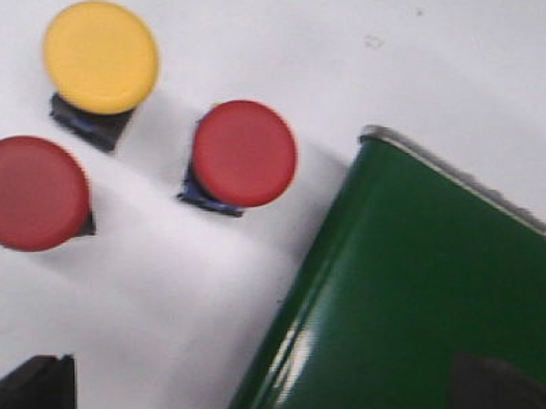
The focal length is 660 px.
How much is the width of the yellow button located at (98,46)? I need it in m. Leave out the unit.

0.037

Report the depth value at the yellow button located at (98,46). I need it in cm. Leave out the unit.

22.5

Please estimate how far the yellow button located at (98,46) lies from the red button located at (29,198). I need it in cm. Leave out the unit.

5.6

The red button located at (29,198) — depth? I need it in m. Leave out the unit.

0.218

